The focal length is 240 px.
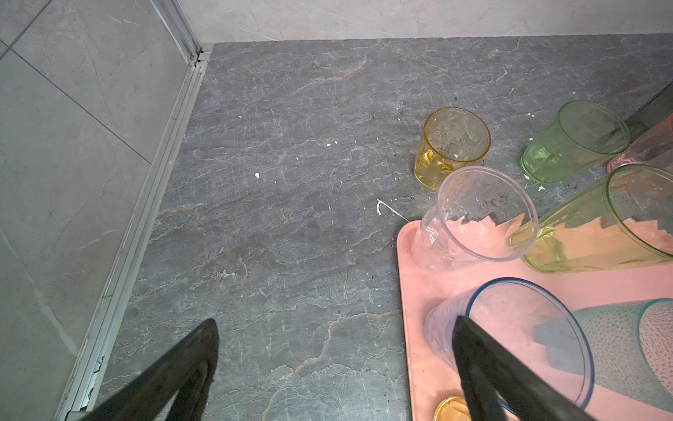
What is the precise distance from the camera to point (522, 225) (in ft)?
0.69

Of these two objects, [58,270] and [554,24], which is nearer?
[58,270]

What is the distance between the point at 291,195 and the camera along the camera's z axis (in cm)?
37.2

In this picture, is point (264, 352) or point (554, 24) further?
point (554, 24)

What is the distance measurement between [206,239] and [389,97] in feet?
1.28

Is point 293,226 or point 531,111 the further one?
point 531,111

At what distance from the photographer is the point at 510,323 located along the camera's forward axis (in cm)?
21.8

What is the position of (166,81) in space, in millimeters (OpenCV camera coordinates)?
(-359, -235, 497)

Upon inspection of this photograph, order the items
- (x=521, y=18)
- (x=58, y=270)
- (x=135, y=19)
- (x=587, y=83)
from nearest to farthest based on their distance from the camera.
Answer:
(x=58, y=270), (x=135, y=19), (x=587, y=83), (x=521, y=18)

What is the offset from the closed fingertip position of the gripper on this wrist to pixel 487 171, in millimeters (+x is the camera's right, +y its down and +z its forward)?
(141, -76, 125)

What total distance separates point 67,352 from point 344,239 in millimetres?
406

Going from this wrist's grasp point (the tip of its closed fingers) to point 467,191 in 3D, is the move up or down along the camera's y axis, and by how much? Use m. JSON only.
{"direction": "up", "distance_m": 0.060}

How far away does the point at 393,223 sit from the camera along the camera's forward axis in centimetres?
34.9

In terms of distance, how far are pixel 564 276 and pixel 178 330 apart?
20.07 inches

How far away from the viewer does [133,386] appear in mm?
64

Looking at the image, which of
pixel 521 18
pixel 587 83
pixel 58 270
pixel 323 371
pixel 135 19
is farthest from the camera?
pixel 521 18

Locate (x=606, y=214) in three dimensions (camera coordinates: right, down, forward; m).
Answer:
(0.236, 0.012, 0.205)

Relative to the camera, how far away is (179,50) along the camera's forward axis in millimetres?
535

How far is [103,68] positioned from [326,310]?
482 mm

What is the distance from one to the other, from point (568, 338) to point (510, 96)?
41.9cm

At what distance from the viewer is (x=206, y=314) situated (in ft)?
1.01

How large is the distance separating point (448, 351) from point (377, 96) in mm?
396

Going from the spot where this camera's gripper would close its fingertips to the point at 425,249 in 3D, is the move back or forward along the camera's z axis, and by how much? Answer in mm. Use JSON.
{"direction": "forward", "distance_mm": 186}

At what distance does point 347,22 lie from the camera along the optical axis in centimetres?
51.6

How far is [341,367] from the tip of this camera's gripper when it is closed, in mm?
229

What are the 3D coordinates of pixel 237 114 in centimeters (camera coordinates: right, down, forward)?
(-18.7, -15.1, 44.3)

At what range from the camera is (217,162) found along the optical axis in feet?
1.32
